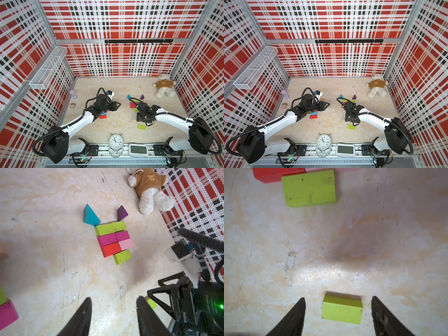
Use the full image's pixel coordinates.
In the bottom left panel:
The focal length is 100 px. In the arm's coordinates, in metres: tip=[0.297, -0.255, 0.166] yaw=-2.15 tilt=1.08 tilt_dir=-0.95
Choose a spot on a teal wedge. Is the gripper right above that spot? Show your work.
Teal wedge: at (90, 216)
Where the gripper would land: (71, 302)
Offset right in the picture ~ 0.002 m
Offset up in the picture ~ 0.190 m
Picture right, in the arm's axes = (cos(yaw), sin(yaw)) = (cos(-2.15), sin(-2.15)) = (-0.547, -0.837)
Picture up, in the arm's axes = (-sin(yaw), cos(yaw)) = (0.837, -0.547)
Move = offset right * picture right + offset up * picture up = 0.002 * (-0.547, -0.837) + 0.190 * (0.837, -0.547) = (0.158, -0.106) m
New position = tip + move = (0.297, -0.255) + (0.158, -0.106) = (0.455, -0.361) m
Distance to move = sqrt(0.158**2 + (-0.106)**2) = 0.190 m
Lined up (within 0.02 m)? 0.190 >= 0.02, so no
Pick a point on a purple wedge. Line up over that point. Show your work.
Purple wedge: at (122, 214)
Where the gripper would land: (71, 302)
Offset right in the picture ~ 0.112 m
Offset up in the picture ~ 0.260 m
Picture right, in the arm's axes = (cos(yaw), sin(yaw)) = (cos(-2.15), sin(-2.15)) = (-0.547, -0.837)
Picture up, in the arm's axes = (-sin(yaw), cos(yaw)) = (0.837, -0.547)
Move = offset right * picture right + offset up * picture up = 0.112 * (-0.547, -0.837) + 0.260 * (0.837, -0.547) = (0.156, -0.236) m
New position = tip + move = (0.297, -0.255) + (0.156, -0.236) = (0.453, -0.491) m
Distance to move = sqrt(0.156**2 + (-0.236)**2) = 0.283 m
Lined up before moving (within 0.02 m)? 0.283 >= 0.02, so no
